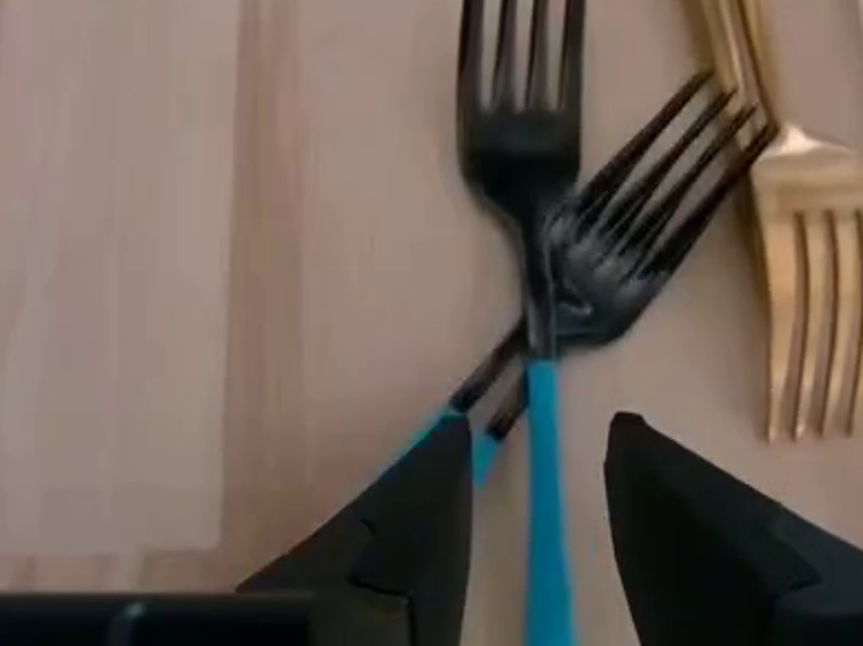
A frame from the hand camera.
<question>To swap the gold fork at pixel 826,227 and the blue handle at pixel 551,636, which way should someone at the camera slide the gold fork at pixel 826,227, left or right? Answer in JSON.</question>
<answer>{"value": "left"}</answer>
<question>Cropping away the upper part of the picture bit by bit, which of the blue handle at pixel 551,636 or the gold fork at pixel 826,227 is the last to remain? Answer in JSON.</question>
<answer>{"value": "the blue handle"}</answer>
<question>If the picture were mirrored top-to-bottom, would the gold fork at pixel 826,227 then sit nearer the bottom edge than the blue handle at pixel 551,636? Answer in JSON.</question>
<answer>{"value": "yes"}</answer>
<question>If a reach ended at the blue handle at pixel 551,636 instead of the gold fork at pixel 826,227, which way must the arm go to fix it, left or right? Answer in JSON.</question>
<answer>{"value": "right"}</answer>
